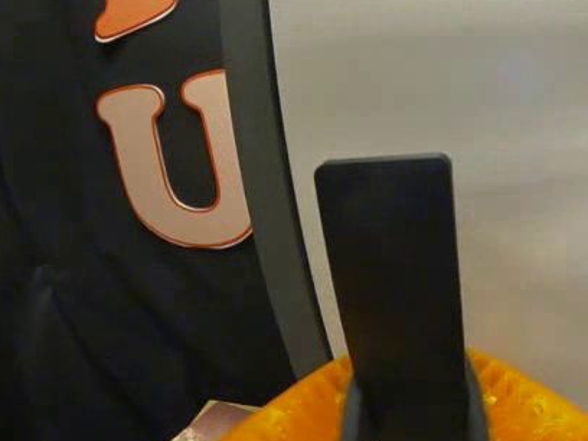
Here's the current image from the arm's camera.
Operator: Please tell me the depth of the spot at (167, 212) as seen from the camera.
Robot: 70.2 centimetres from the camera.
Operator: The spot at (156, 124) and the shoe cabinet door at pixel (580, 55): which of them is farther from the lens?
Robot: The spot at (156, 124) is further away.
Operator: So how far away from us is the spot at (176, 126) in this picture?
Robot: 68.6 centimetres or so.
